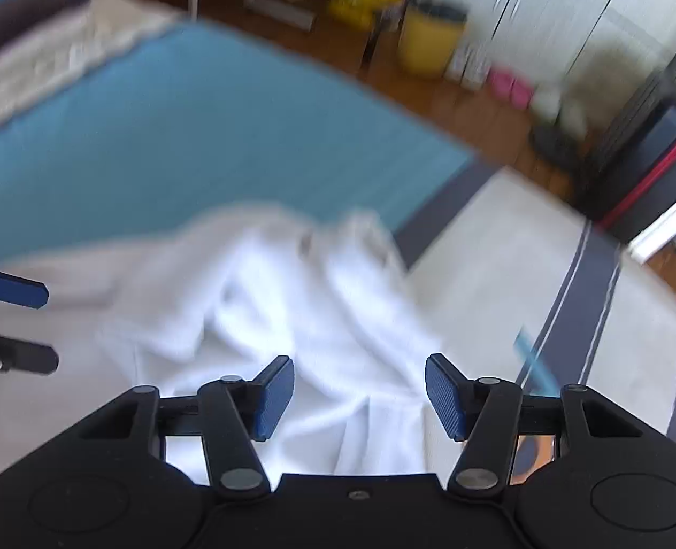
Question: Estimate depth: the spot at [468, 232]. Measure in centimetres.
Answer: 35.4 centimetres

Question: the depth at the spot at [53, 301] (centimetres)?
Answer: 25.0 centimetres

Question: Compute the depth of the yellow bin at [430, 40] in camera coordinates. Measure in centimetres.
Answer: 115.4 centimetres

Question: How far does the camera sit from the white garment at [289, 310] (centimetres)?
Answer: 22.8 centimetres

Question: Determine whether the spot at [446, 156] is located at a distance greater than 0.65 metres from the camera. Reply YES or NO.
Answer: NO

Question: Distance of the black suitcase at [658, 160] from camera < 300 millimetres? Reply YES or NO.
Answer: NO

